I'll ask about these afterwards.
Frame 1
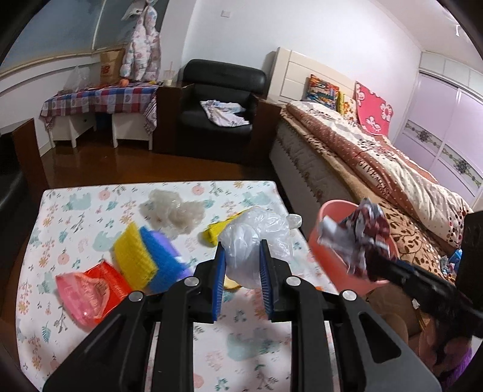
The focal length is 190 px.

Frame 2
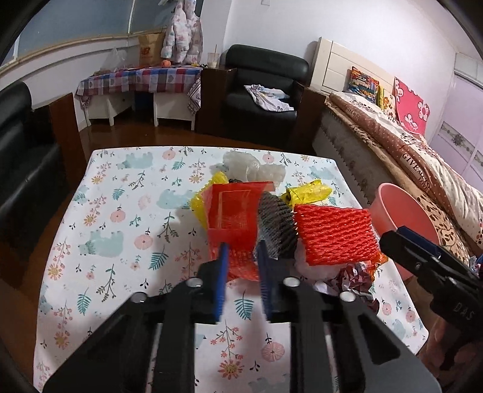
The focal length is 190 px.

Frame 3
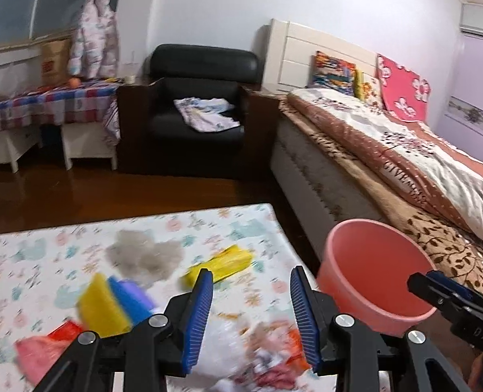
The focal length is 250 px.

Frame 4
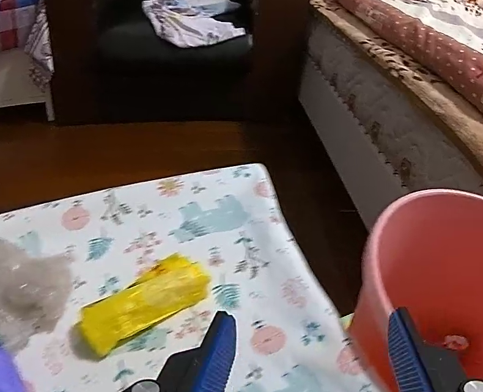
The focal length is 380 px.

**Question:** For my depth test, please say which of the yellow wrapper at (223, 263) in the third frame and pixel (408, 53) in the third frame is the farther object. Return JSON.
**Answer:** {"answer": "pixel (408, 53) in the third frame"}

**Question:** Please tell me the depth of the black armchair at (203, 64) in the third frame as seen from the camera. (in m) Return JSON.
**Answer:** {"answer_m": 1.575}

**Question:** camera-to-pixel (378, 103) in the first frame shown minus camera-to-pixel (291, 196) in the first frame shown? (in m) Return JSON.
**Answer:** {"answer_m": 0.646}

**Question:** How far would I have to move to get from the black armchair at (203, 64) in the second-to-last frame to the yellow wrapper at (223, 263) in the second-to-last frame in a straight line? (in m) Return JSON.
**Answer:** {"answer_m": 1.652}

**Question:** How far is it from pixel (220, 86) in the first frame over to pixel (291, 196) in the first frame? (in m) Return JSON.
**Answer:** {"answer_m": 1.208}

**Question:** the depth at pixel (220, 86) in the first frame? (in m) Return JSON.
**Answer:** {"answer_m": 1.477}

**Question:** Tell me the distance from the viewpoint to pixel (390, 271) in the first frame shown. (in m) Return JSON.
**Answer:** {"answer_m": 0.106}

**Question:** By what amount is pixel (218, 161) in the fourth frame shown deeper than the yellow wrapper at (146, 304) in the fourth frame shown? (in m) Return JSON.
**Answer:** {"answer_m": 0.986}

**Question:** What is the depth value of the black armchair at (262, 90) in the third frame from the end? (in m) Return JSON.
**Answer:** {"answer_m": 1.267}

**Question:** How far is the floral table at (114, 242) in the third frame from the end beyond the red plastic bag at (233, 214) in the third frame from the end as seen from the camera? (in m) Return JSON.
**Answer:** {"answer_m": 0.039}

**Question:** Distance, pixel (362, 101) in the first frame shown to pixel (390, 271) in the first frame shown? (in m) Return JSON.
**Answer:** {"answer_m": 2.380}

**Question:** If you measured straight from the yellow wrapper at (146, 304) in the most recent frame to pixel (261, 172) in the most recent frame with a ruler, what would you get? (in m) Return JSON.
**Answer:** {"answer_m": 0.175}

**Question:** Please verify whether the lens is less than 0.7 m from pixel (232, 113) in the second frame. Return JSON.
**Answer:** {"answer": false}

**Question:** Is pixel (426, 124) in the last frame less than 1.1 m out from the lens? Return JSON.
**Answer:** {"answer": true}

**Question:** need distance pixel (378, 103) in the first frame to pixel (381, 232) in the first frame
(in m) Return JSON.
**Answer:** {"answer_m": 2.599}

